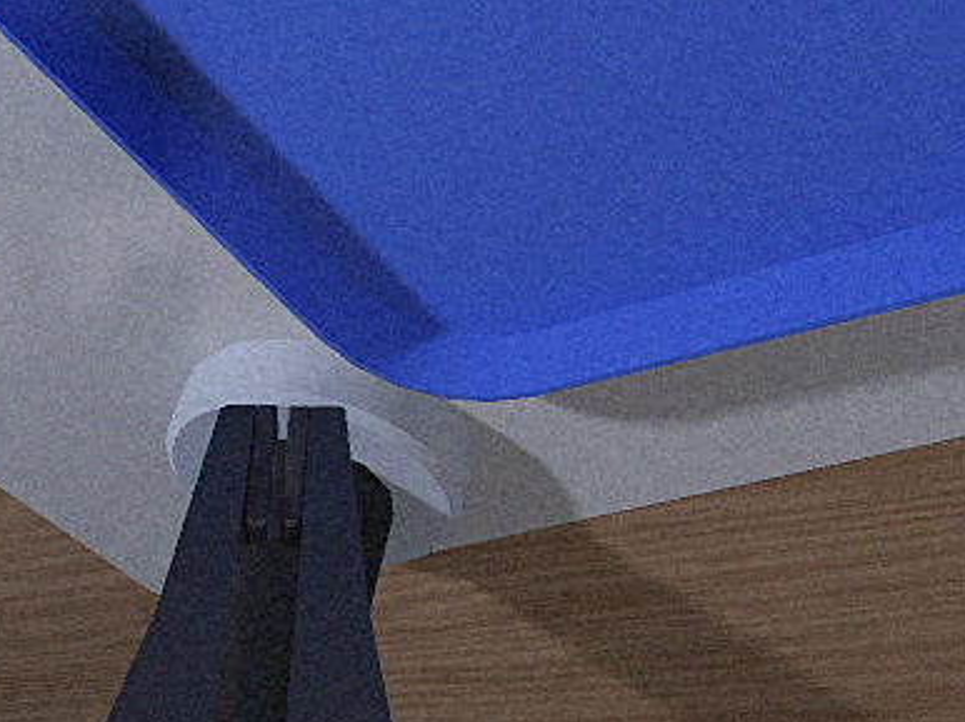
Q: Along the gripper's pointing direction, how far is the fingertip plane from the tray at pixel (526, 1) (cm)? Roughly is fine. Leave out the unit.
A: 13
Q: fingers to point (908, 73) how far
(in cm) Roughly is fine. Leave out the unit.
A: 17
Q: Left or right: where is the tray relative to the jaws?
A: right
Q: I need to center on point (236, 338). Shift left or right?
A: left
